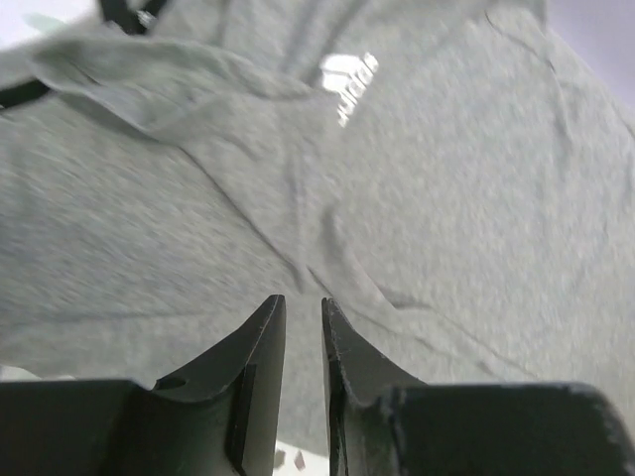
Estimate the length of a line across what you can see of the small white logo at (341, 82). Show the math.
Actual span: about 3.3 cm
Opposite edges: (323, 71), (362, 94)
Span in the image = sqrt((362 - 323)^2 + (94 - 71)^2) = 45 px
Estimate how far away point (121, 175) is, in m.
0.213
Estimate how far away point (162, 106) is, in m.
0.222
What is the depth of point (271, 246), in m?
0.245
